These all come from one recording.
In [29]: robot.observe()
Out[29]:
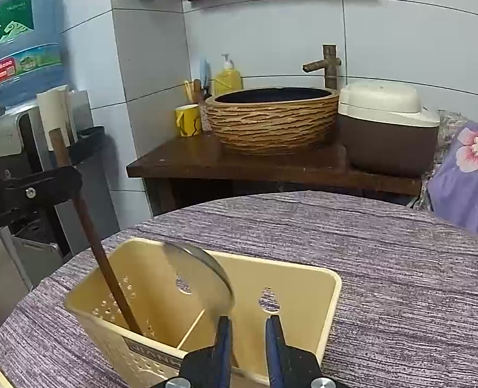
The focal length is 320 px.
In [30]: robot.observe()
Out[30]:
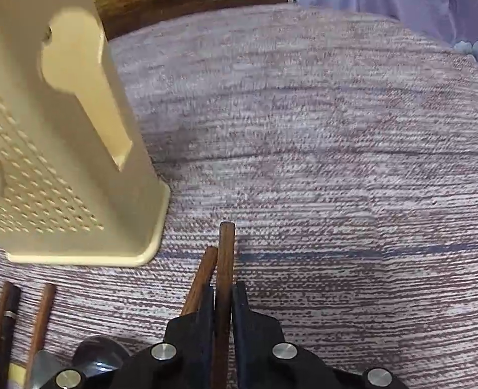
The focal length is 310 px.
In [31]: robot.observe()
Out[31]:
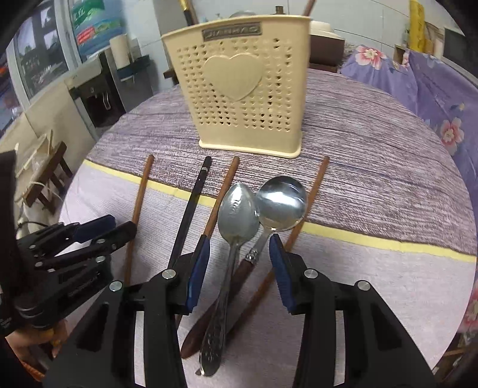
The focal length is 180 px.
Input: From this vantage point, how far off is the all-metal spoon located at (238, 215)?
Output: 0.150 metres
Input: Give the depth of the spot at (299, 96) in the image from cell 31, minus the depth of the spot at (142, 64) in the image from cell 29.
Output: -0.786 metres
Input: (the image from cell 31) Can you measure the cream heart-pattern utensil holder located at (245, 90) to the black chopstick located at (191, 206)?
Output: 0.126 metres
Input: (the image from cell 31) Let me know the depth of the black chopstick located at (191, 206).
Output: 0.178 metres
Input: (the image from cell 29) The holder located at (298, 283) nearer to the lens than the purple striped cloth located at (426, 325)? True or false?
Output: true
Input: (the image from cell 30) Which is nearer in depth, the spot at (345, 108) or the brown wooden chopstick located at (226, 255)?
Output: the brown wooden chopstick located at (226, 255)
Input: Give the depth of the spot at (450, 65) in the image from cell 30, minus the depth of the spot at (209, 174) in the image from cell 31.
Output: 0.050 metres
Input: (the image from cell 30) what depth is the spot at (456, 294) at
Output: 0.122 metres
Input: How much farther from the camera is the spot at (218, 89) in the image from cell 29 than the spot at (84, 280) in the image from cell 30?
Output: 0.950 metres
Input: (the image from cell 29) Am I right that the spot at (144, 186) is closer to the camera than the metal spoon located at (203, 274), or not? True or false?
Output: false
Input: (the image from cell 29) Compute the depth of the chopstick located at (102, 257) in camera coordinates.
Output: 0.174 metres
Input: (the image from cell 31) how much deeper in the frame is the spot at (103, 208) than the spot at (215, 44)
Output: 0.073 metres
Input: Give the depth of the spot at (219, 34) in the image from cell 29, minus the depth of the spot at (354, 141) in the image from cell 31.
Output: 0.879 metres
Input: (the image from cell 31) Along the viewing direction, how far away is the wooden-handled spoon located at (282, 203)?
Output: 0.148 metres
